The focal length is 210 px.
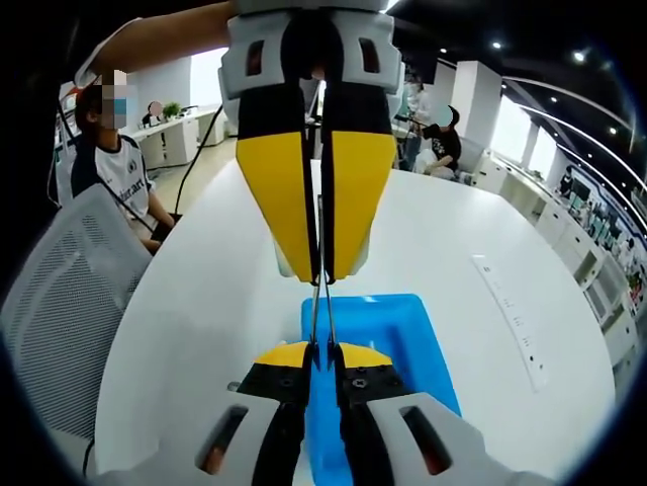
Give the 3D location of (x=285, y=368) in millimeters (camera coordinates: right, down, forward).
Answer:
(-17, 50, 77)

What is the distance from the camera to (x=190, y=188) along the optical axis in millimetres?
1996

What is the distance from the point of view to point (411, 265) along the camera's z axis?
319mm

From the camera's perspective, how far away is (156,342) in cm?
16.8

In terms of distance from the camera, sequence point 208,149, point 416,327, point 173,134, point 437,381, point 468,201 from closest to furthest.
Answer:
point 437,381
point 416,327
point 468,201
point 173,134
point 208,149

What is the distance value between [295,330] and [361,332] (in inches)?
2.83

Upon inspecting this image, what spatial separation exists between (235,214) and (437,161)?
1.915 metres

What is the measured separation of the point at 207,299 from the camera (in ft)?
0.755

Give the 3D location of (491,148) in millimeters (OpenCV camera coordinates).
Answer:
(3315, -1969, 2954)

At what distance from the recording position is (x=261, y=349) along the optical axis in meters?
0.194

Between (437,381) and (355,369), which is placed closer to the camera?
(355,369)

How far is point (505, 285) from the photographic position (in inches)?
11.86

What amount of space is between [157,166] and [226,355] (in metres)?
3.853

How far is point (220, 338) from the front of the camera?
19.5 centimetres

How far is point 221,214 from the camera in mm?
371

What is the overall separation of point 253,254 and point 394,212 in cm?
30.8

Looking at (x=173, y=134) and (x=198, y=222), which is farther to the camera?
(x=173, y=134)
